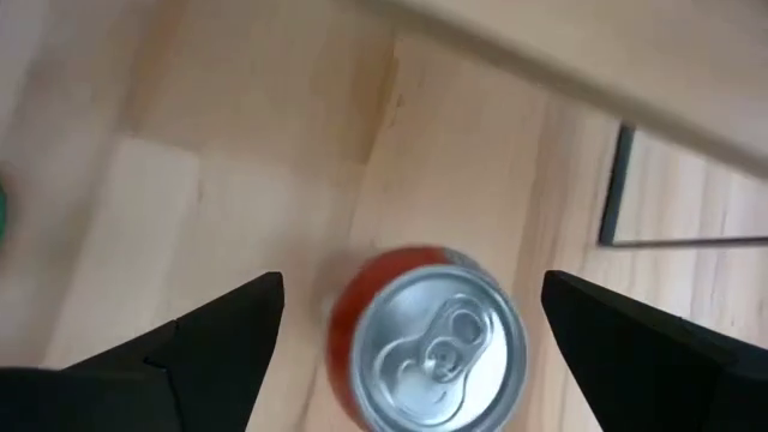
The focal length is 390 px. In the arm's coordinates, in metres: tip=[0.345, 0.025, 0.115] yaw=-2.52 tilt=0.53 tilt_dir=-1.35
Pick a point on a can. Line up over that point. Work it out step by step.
Can: at (427, 355)
Where the gripper would land: (352, 274)
Offset right in the picture ≈ 0.004 m
Offset up in the picture ≈ -0.020 m
Picture right, in the arm's axes = (cos(yaw), sin(yaw)) = (cos(-2.52), sin(-2.52)) = (-0.813, -0.582)
Picture up, in the arm's axes = (-sin(yaw), cos(yaw)) = (0.582, -0.813)
Move = offset right · picture right + offset up · picture up = 0.004 · (-0.813, -0.582) + (-0.020) · (0.582, -0.813) = (-0.015, 0.014) m
Goal = tip + move = (0.345, 0.025) + (-0.015, 0.014) = (0.330, 0.039) m
Length of the move = √((-0.015)² + 0.014²) = 0.021 m
Lined up before the move (within 0.02 m)? 0.021 ≥ 0.02, so no
